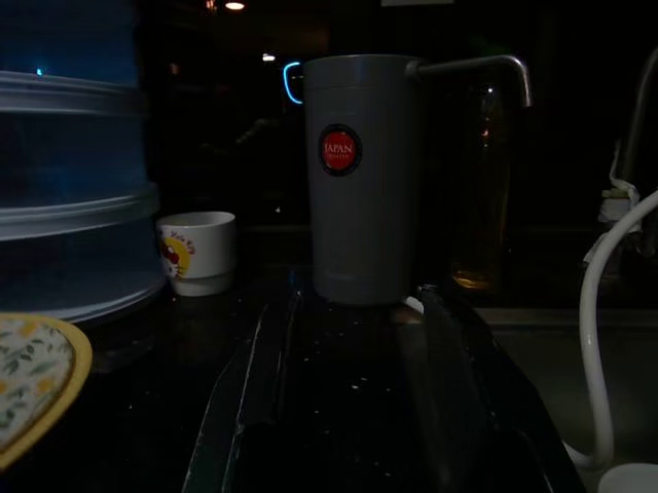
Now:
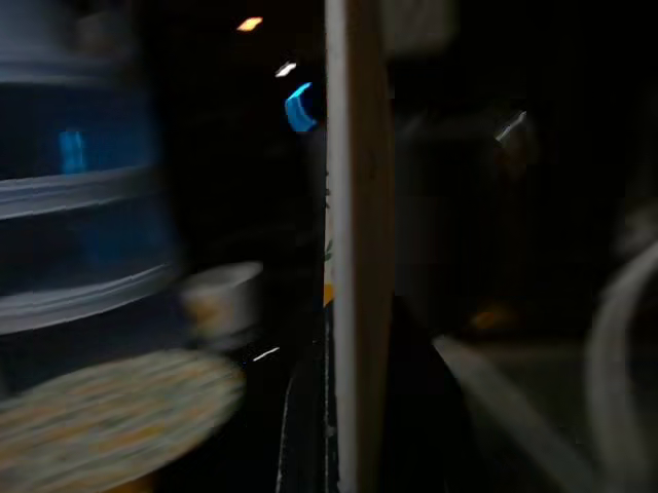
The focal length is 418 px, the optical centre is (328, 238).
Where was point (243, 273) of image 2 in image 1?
[218, 220]
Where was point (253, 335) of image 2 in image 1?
[223, 283]
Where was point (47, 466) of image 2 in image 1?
out of view
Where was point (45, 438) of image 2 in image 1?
out of view
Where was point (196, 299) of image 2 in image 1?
[167, 237]
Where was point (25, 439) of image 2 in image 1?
out of view
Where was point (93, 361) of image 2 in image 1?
[46, 291]
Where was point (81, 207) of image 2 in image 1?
[51, 115]
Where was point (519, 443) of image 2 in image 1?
hidden
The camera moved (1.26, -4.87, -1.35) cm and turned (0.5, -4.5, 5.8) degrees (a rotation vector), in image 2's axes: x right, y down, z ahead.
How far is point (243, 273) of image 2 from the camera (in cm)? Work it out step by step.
Match in image 1: (218, 220)
Lens distortion: small
Without the rotation = (218, 220) rotated by (-0.5, 4.5, -5.8) degrees = (251, 233)
Shift in y = 233 − 273 = -40 px
Pixels from centre = 233 − 238 = -5 px
Depth = (focal length × move down − pixels from centre × move ahead) / shift = (418 × (-4.87) − (-5) × (-1.35)) / (-40) = (-2035.66 − 6.75) / (-40) = -2042.41 / (-40) = 51.1 cm
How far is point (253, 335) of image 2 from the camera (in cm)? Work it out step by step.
Match in image 1: (223, 283)
Lens distortion: small
Without the rotation = (223, 283) rotated by (-0.5, 4.5, -5.8) degrees = (262, 295)
Shift in y = 295 − 335 = -40 px
Pixels from centre = 295 − 238 = 57 px
Depth = (focal length × move down − pixels from centre × move ahead) / shift = (418 × (-4.87) − 57 × (-1.35)) / (-40) = (-2035.66 − (-76.95)) / (-40) = -1958.71 / (-40) = 49.0 cm
